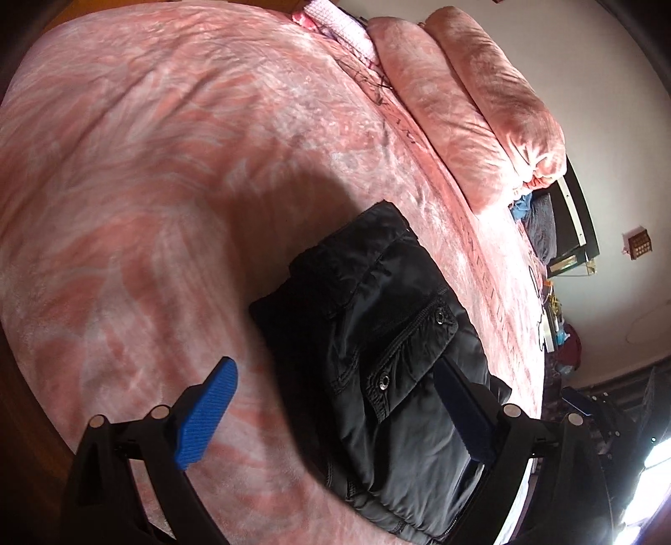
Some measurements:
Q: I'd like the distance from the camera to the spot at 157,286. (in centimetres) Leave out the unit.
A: 13
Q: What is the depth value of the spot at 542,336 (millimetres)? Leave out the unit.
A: 895
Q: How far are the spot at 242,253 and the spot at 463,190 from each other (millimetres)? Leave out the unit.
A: 577
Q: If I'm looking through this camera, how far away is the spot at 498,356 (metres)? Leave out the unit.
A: 0.42
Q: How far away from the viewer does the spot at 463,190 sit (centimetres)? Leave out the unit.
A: 55
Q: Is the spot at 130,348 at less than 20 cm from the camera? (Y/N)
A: Y.
